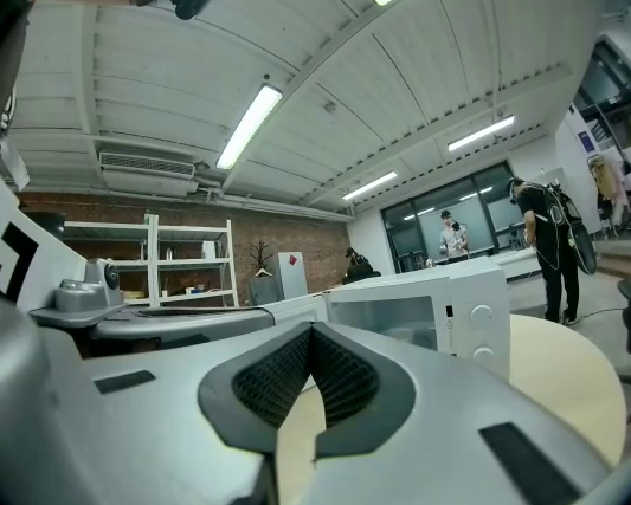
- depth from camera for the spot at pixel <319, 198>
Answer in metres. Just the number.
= 3.825
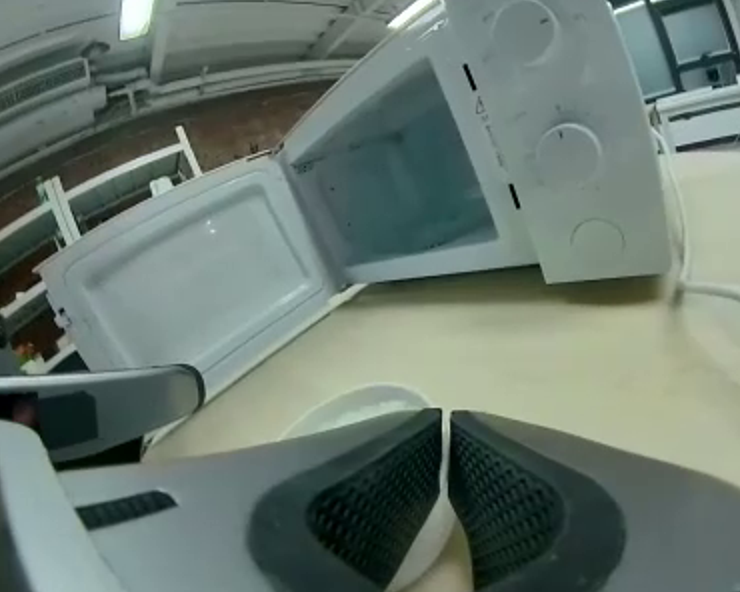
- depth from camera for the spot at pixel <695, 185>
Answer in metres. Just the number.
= 0.229
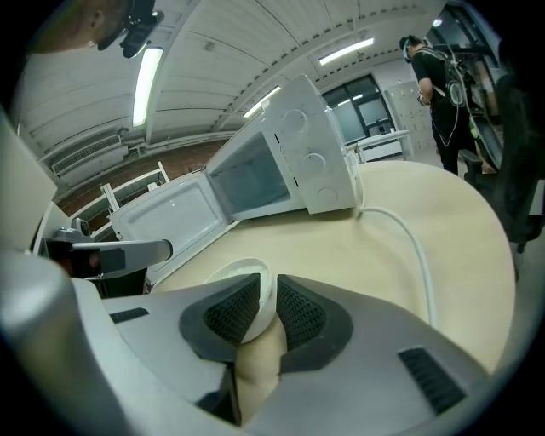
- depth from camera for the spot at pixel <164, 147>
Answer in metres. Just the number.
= 2.184
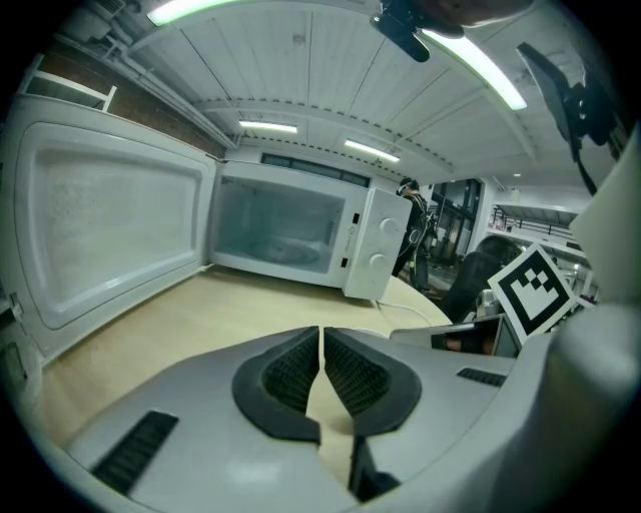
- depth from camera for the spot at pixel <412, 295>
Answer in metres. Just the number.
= 0.472
